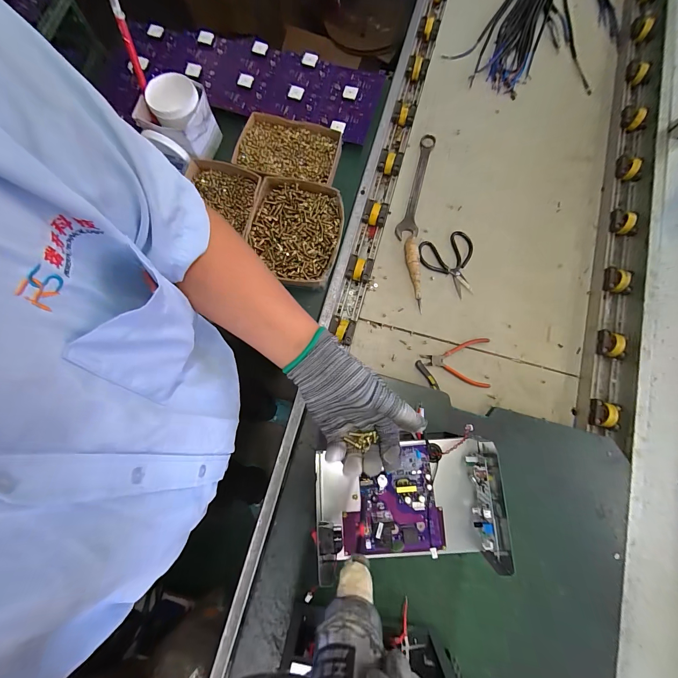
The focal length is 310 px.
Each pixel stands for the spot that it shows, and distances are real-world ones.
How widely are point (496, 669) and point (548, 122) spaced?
1.22 metres

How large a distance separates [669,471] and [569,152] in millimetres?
778

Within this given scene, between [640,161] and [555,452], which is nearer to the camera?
[555,452]

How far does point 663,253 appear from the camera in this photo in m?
0.67

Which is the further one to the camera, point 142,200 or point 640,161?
point 640,161

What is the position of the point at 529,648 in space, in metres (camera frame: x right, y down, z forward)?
(0.299, 0.483, 0.484)

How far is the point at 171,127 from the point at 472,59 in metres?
0.88

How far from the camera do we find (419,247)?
740 millimetres

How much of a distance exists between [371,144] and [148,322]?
0.66 m

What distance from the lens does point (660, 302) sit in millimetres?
638

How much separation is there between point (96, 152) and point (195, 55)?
30.90 inches

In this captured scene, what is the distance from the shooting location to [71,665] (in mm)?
267

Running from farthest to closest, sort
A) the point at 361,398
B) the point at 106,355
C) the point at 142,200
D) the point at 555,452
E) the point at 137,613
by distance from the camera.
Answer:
the point at 137,613
the point at 555,452
the point at 361,398
the point at 142,200
the point at 106,355

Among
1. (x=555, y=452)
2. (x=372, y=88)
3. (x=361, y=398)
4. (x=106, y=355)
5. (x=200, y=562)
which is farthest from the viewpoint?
(x=200, y=562)

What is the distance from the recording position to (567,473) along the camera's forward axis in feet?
1.85

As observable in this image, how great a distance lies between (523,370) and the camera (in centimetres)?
68.4

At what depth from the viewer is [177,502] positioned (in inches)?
11.41

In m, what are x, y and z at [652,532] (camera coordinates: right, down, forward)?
(0.557, 0.343, 0.550)

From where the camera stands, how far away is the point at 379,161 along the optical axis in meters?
0.73

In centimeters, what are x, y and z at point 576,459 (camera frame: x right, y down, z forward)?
(43.3, 21.9, 56.5)

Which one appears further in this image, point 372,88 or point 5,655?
point 372,88

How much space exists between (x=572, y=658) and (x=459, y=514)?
0.940 ft

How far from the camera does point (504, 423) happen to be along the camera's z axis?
0.58 meters
